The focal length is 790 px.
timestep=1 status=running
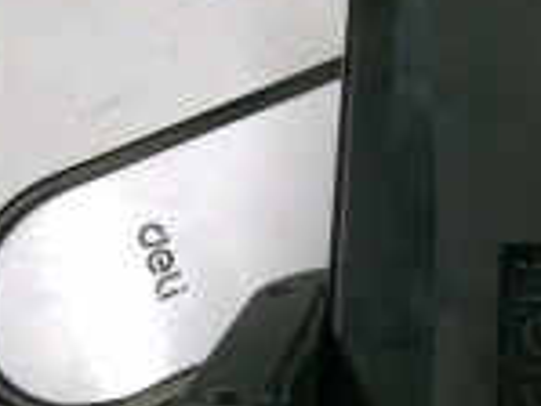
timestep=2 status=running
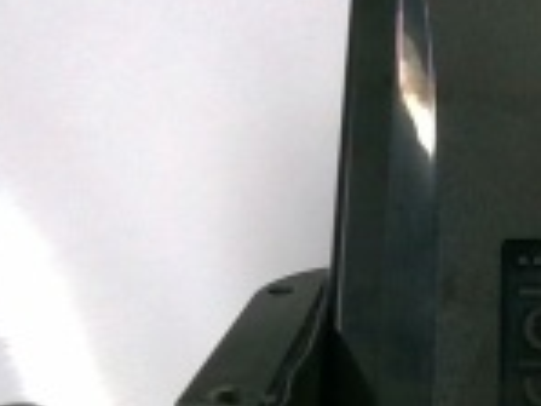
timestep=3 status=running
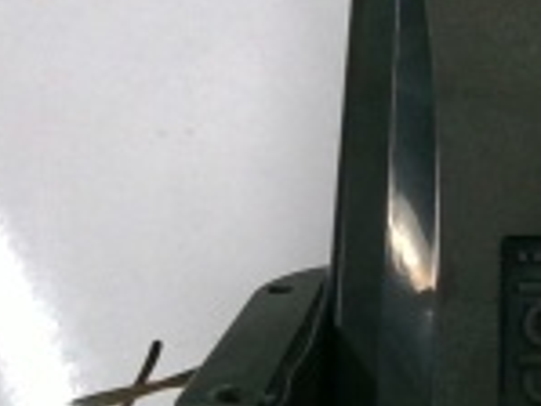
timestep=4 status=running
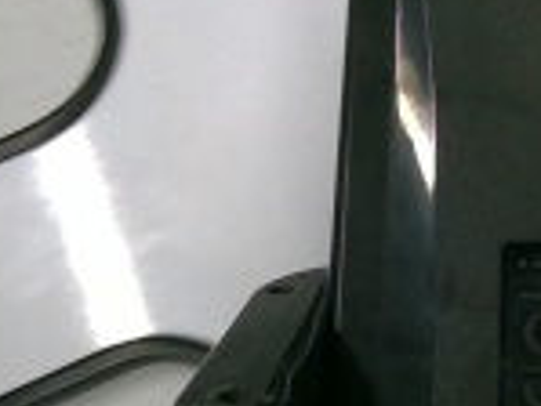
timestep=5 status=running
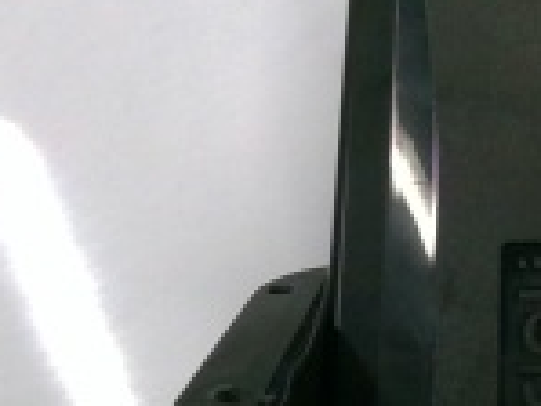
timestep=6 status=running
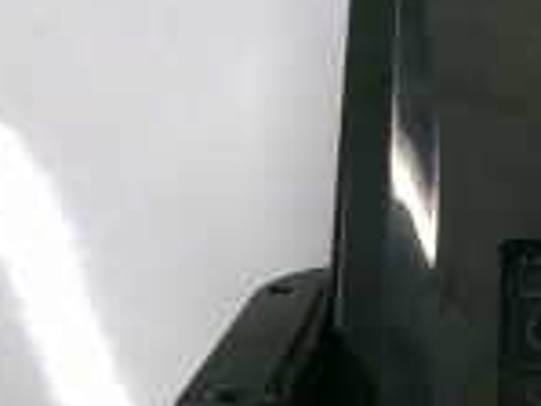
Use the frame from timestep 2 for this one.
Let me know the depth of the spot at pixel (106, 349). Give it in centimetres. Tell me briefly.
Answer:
Depth: 15.4 centimeters.
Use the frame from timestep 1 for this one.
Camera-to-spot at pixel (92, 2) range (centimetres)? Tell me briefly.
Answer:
Its depth is about 15.5 centimeters.
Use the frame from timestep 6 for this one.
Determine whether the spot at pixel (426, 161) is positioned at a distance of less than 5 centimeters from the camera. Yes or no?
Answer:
No
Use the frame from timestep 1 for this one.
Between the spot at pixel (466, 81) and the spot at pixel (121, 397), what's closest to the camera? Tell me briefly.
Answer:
The spot at pixel (466, 81) is nearer the lens.
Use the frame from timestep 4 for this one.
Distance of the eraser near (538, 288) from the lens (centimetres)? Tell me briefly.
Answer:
That's 7.3 centimeters.
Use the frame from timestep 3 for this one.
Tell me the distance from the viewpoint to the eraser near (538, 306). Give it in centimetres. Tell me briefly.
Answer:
Approximately 7.3 centimeters.
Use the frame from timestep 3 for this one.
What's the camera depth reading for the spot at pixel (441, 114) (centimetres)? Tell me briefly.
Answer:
Looks like 8.3 centimeters.
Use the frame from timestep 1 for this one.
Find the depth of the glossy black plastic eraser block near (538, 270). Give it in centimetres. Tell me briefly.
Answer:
7.3 centimeters or so.
